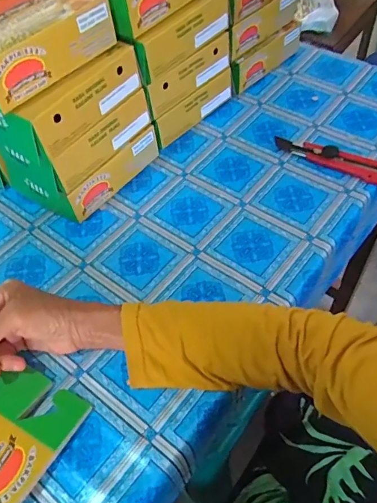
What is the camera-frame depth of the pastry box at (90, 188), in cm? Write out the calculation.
Edges: (9, 183), (158, 149)
Physical span parallel to the image plane ≈ 20.6 cm
Apparent span = √((158 - 9)² + (183 - 149)²) = 153 px
Focal length ≈ 420 px
Distance from the camera = focal length · physical span / apparent span = 420 · 20.6 / 153 = 56.5 cm
